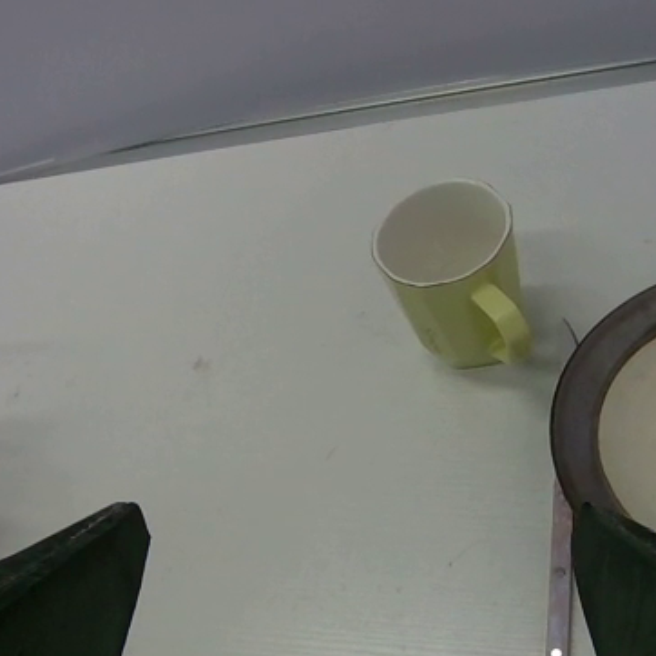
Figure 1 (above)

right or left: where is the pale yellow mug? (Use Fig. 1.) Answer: right
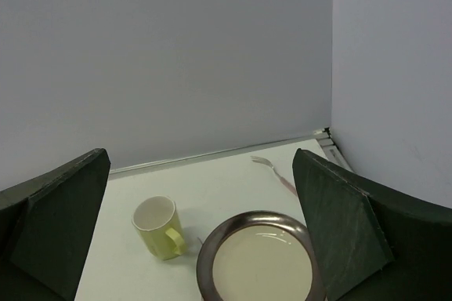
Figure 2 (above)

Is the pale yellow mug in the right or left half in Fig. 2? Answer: left
